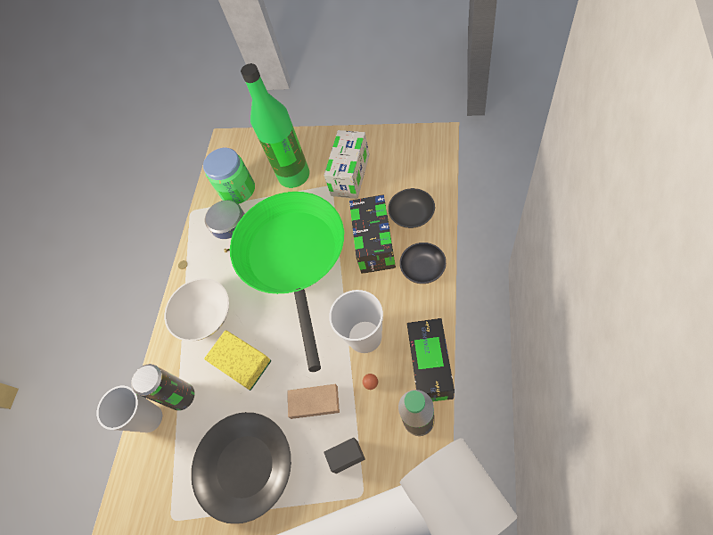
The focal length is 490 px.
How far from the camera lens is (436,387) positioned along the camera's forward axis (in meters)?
0.806

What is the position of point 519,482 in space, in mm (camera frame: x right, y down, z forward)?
(452, 599, 1375)

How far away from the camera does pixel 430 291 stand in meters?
0.956

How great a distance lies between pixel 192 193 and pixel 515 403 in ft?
5.022

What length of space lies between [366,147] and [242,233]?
0.330m

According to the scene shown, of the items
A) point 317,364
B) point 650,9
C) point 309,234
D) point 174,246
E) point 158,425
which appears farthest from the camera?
point 174,246

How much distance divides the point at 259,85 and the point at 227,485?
0.705m

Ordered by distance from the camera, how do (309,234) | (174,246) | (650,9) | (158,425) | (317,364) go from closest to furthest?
(650,9) < (317,364) < (158,425) < (309,234) < (174,246)

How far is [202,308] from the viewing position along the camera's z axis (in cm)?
101.0

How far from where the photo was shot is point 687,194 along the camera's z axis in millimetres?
446

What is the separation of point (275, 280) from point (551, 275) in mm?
569

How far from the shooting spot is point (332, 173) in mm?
1024

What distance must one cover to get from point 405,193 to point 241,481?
2.089 ft

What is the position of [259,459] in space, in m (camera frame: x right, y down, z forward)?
(-0.168, 0.333, 0.857)

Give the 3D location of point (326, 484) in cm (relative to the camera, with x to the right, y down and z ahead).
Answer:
(-5.0, 36.3, 82.6)

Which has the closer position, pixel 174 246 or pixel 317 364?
pixel 317 364

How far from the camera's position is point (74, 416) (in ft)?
5.725

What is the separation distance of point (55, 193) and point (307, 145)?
1.656 meters

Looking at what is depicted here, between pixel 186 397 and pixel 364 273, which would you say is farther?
pixel 364 273

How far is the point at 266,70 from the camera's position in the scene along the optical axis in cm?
223.7

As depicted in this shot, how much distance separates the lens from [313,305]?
98.0 cm

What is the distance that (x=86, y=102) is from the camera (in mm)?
2503

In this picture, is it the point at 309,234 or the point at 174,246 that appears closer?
the point at 309,234
